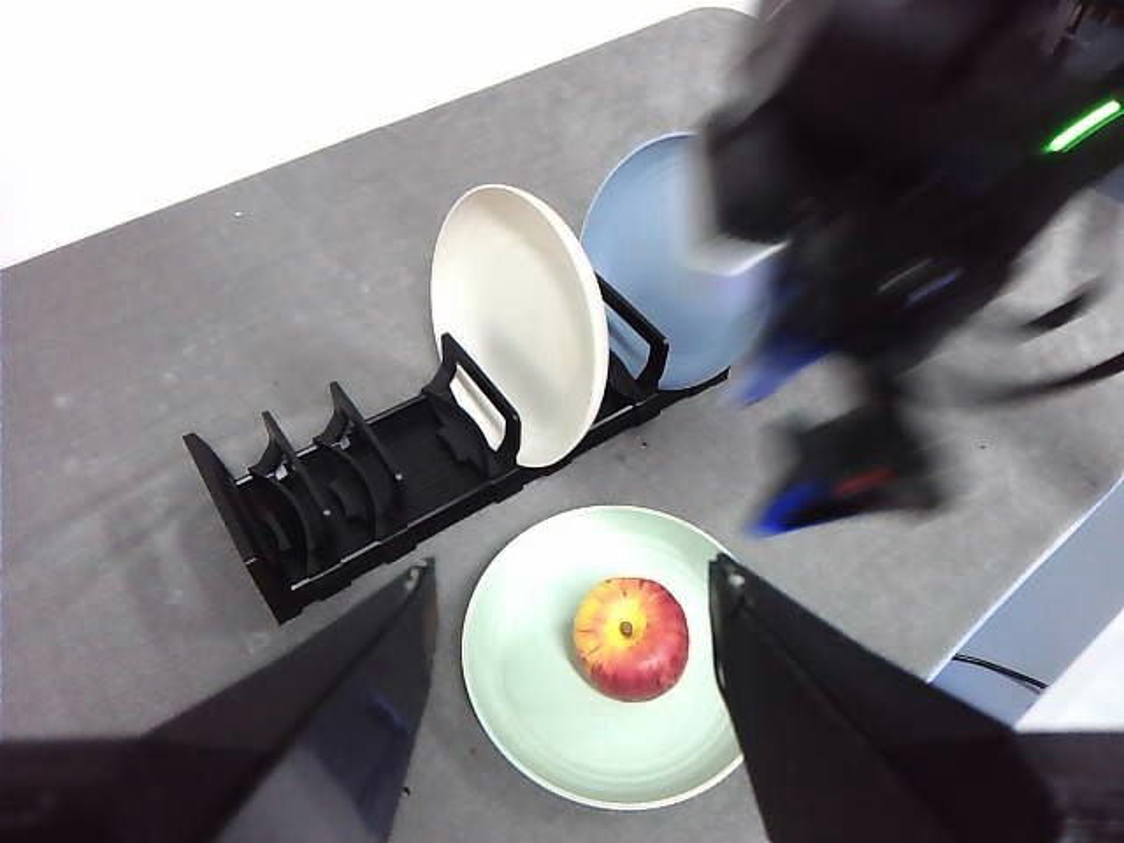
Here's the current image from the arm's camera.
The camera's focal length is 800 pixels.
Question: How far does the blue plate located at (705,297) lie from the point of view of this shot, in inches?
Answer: 24.7 inches.

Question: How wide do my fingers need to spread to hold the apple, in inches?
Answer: 2.7 inches.

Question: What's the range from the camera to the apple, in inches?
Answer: 18.5 inches.

